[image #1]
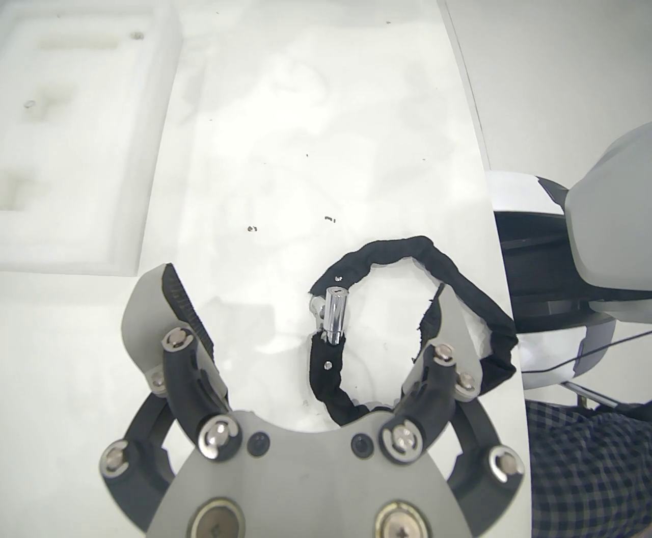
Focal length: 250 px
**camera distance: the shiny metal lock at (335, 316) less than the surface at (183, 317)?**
No.

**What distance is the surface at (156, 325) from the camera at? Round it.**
8 cm.

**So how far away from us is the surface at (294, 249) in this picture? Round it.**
24 cm.

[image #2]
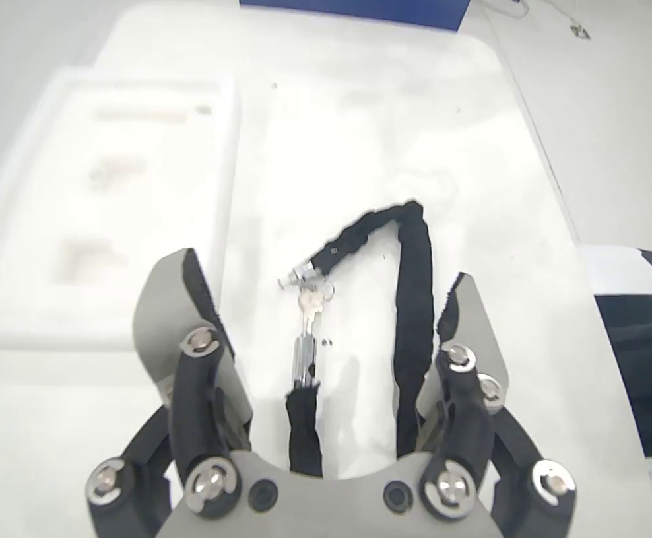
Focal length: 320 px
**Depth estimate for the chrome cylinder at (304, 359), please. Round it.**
26 cm.

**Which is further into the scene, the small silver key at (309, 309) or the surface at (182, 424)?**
The small silver key at (309, 309).

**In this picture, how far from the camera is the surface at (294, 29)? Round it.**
48 cm.

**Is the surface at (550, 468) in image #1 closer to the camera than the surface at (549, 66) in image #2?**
Yes.

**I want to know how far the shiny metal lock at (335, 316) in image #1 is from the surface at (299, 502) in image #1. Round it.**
15 cm.

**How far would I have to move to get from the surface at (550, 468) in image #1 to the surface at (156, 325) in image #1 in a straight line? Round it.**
53 cm.

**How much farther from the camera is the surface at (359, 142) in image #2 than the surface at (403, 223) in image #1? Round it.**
12 cm.

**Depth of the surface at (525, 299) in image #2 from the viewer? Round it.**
31 cm.

